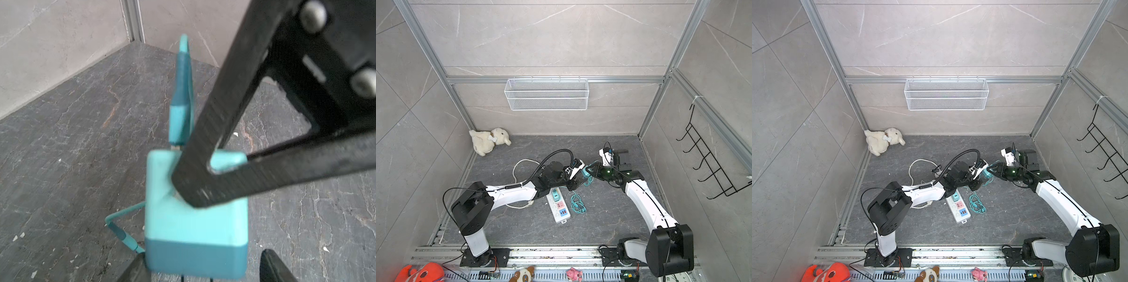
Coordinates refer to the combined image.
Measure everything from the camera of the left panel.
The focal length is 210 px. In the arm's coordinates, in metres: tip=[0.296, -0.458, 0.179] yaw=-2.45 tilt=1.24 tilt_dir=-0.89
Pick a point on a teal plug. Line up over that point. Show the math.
Teal plug: pixel (195, 216)
Where the gripper would land: (204, 267)
Error right in the picture ≈ -0.004 m
Error up in the picture ≈ 0.008 m
Picture right, in the arm's axes = (cos(yaw), sin(yaw)) = (cos(-2.45), sin(-2.45)) = (-0.770, -0.638)
Picture up, in the arm's axes = (-sin(yaw), cos(yaw)) = (0.638, -0.770)
Move = error right × picture right + error up × picture up = -0.004 × (-0.770, -0.638) + 0.008 × (0.638, -0.770) = (0.008, -0.004) m
Goal = tip + move = (0.296, -0.458) + (0.008, -0.004) = (0.304, -0.462) m
Length of the move = √(0.008² + (-0.004)²) = 0.009 m
Lined up before moving (within 0.02 m)? 0.009 < 0.02, so yes
